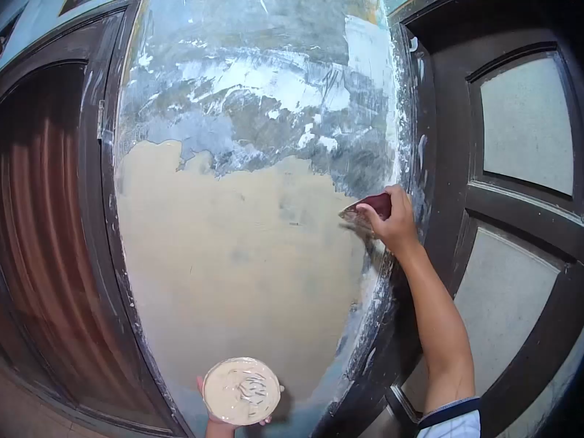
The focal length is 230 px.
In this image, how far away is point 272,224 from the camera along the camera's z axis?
427 mm

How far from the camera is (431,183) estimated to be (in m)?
0.434

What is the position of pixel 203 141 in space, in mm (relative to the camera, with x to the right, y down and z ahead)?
(-152, -138, 354)

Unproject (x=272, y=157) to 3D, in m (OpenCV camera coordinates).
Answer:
(-0.033, -0.110, 0.392)

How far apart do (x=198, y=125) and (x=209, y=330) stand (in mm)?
444

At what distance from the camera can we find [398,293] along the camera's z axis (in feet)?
1.610

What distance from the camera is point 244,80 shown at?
1.121 ft

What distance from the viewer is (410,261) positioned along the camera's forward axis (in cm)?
36.2

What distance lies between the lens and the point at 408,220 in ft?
1.202

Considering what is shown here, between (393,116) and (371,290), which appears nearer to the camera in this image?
(393,116)

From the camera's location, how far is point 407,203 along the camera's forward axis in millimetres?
369

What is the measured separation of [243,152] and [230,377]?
446 millimetres

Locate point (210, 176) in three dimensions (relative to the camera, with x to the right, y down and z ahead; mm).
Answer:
(-143, -76, 376)

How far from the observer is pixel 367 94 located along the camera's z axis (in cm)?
40.2

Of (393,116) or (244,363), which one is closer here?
(244,363)

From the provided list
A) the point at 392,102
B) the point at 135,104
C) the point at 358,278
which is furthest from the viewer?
the point at 358,278

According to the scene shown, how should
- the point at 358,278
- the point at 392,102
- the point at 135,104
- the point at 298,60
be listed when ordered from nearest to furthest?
the point at 135,104, the point at 298,60, the point at 392,102, the point at 358,278

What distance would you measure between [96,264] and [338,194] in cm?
56.7

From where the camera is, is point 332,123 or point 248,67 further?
point 332,123

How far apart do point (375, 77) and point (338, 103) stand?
12.3 cm

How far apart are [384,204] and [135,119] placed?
48.8 cm

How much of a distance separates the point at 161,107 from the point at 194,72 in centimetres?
9.0

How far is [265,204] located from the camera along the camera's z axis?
41.4 cm
